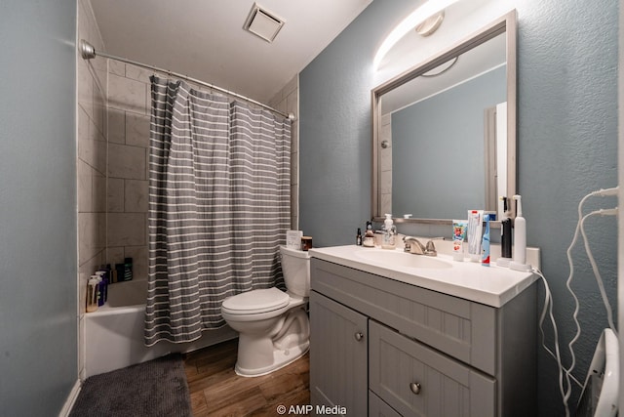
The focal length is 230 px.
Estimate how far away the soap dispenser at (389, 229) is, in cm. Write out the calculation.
Edges: (388, 213), (388, 249)
Physical size across the view ≈ 19.1 cm
Size in the image = 249 − 213 = 36 px
Distance = focal length × physical size / size in the image = 230 × 19.1 / 36 = 122.0 cm
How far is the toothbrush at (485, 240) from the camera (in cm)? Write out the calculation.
Edges: (486, 214), (486, 266)
Physical size across the view ≈ 19.0 cm
Size in the image = 266 − 214 = 52 px
Distance = focal length × physical size / size in the image = 230 × 19.0 / 52 = 84.0 cm
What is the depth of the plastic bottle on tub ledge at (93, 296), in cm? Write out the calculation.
Edges: (94, 275), (91, 312)
Physical size across the view ≈ 23.1 cm
Size in the image = √((94 − 91)² + (312 − 275)²) = 37 px
Distance = focal length × physical size / size in the image = 230 × 23.1 / 37 = 143.6 cm
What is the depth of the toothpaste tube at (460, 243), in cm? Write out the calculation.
Edges: (459, 220), (459, 261)
Physical size across the view ≈ 16.8 cm
Size in the image = 261 − 220 = 41 px
Distance = focal length × physical size / size in the image = 230 × 16.8 / 41 = 94.2 cm
